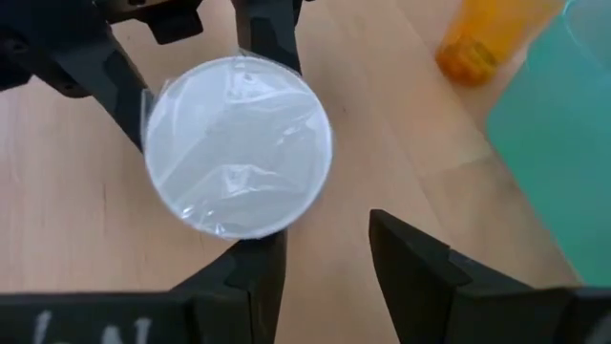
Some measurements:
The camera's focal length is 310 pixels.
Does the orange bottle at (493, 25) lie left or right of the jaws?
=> Hmm, right.
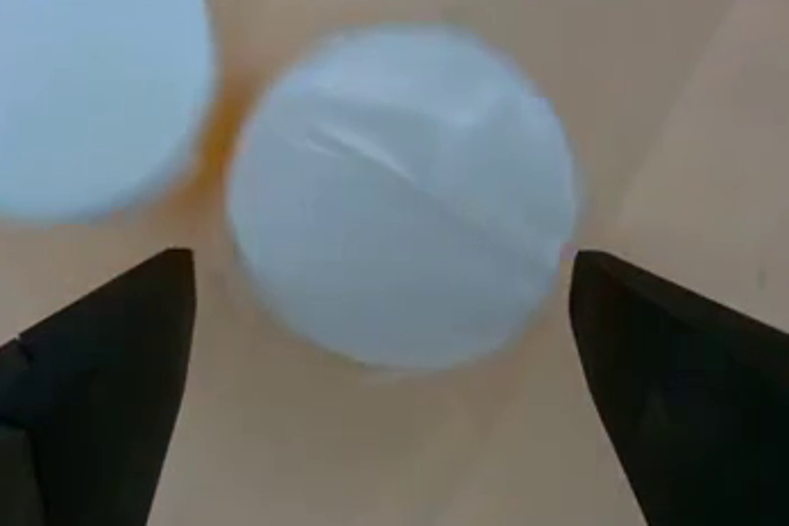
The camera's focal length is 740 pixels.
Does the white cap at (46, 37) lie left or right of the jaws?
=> Hmm, left.
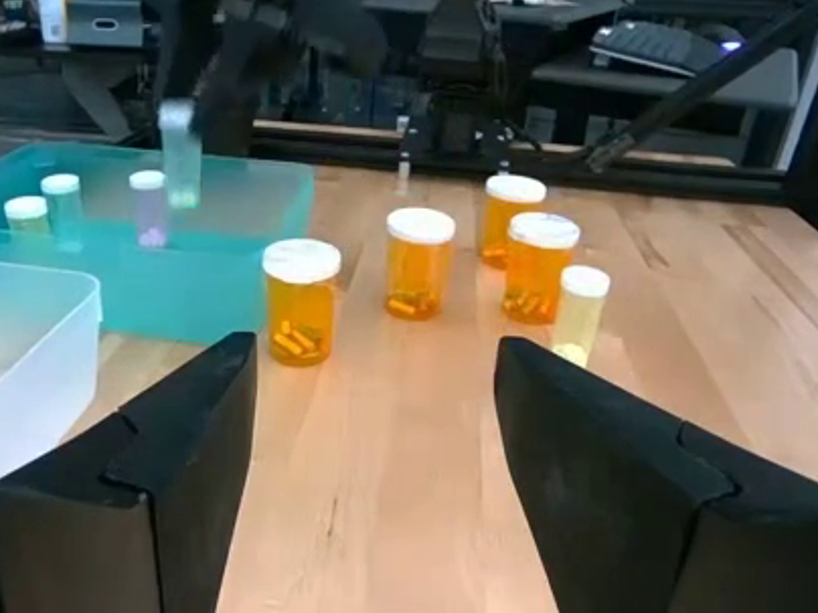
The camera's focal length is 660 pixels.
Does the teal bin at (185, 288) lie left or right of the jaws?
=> Hmm, left.
